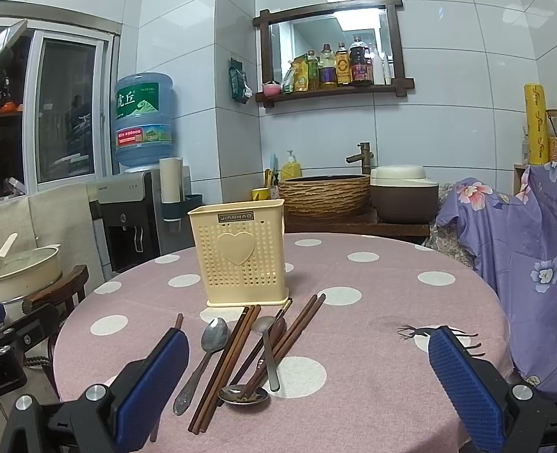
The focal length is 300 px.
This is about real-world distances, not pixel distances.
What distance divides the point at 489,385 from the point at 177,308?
1.546 feet

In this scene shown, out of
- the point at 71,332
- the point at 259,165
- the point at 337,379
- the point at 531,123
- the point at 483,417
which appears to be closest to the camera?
the point at 483,417

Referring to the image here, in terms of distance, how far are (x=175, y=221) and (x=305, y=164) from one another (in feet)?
2.313

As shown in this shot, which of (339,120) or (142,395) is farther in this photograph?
(339,120)

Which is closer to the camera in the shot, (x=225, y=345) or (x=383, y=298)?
(x=225, y=345)

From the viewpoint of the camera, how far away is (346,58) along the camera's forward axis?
1.194m

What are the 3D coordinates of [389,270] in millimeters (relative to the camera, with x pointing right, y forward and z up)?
(214, 547, -84)

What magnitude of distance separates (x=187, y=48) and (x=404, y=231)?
1.186 meters

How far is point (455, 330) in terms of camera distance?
1.025 ft

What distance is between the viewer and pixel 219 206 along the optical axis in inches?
19.37

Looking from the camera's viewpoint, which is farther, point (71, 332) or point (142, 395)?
point (71, 332)

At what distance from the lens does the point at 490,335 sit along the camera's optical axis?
0.924ft

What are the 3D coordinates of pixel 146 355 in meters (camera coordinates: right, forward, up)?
(-0.174, 0.331, -0.161)

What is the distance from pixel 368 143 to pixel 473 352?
3.715ft

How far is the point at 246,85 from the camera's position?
1.245 metres

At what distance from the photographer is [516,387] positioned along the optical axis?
0.054 metres

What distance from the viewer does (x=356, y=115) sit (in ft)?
4.324

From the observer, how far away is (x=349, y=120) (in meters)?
1.337

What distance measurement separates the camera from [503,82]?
994 mm

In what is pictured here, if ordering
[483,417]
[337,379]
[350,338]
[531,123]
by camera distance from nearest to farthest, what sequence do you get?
[483,417] → [337,379] → [350,338] → [531,123]

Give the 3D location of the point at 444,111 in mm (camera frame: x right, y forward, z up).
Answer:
(753, 1156, 547)

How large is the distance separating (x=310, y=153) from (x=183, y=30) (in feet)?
2.915

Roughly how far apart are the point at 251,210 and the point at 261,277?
10.4 centimetres
